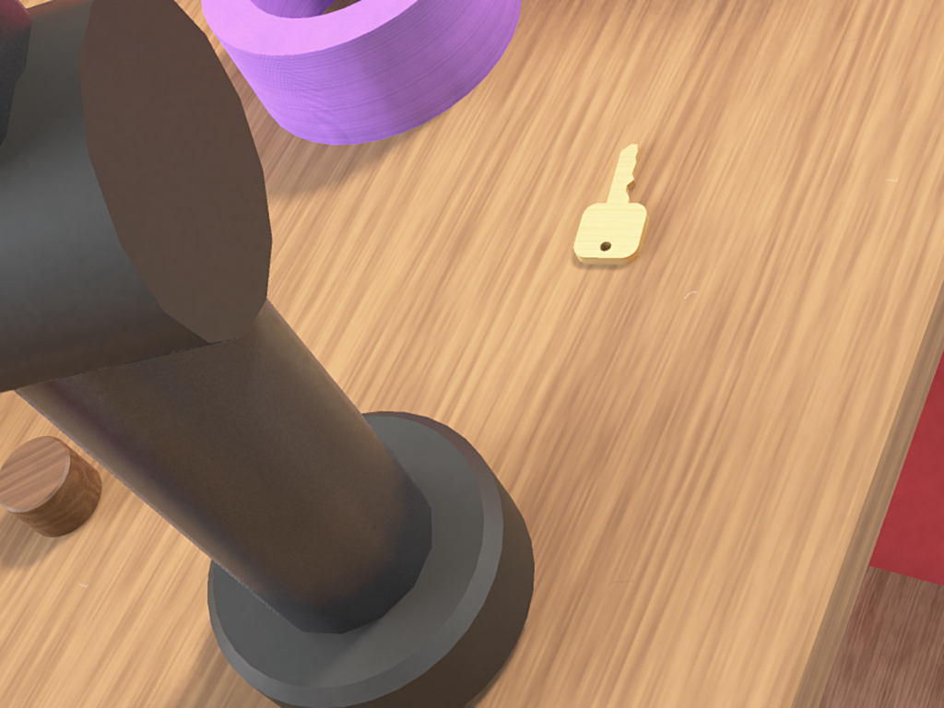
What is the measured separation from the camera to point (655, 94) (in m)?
0.479

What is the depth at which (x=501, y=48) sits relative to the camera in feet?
1.688

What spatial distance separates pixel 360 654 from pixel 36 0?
41.5cm

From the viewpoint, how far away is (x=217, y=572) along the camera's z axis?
390 mm

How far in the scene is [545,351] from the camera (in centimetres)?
43.6

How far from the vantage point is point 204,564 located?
43.8 centimetres

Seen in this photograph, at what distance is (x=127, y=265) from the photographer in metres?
0.228

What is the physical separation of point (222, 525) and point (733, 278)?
18.6 cm

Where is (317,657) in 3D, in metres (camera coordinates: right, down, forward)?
(-0.040, 0.079, 0.364)

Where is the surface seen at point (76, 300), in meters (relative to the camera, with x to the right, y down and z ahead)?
(-0.067, -0.009, 0.234)

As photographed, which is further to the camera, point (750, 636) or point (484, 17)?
point (484, 17)

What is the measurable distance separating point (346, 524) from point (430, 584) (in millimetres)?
41

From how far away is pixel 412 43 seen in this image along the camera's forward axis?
484 millimetres

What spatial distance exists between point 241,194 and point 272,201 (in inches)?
9.70

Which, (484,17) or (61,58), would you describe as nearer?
(61,58)

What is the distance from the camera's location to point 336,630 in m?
0.363

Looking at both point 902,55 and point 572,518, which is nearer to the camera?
point 572,518

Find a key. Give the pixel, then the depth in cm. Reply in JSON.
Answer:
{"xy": [614, 220], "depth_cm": 45.0}
